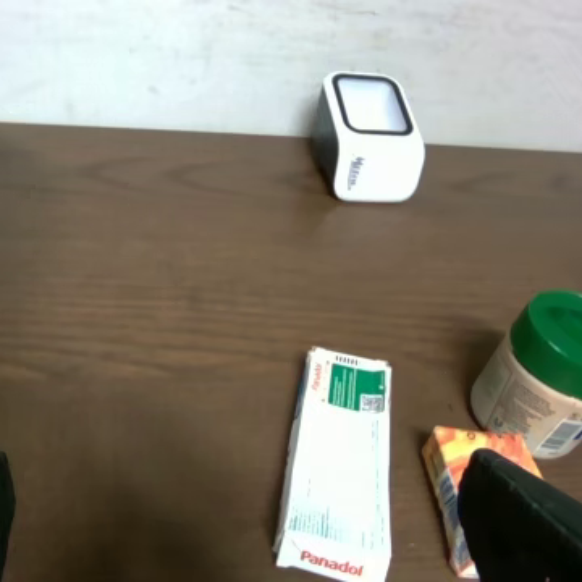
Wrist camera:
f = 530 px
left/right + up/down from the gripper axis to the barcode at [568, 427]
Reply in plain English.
The alignment correction needed for the barcode at [568, 427] in the gripper's own frame is 0.184 metres right and 0.122 metres down.
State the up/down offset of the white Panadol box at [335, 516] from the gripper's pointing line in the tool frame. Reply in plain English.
Target offset 0.138 metres down.
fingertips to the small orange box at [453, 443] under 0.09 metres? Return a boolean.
false
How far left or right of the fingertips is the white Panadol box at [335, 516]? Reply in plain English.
Best guess: 0.049 metres right.
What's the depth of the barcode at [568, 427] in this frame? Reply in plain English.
Roughly 0.288 metres.
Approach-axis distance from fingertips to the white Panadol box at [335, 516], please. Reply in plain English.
Close to 0.110 metres.
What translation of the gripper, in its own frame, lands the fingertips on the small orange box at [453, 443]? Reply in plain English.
Shift 0.119 metres right, 0.129 metres down and 0.151 metres forward.
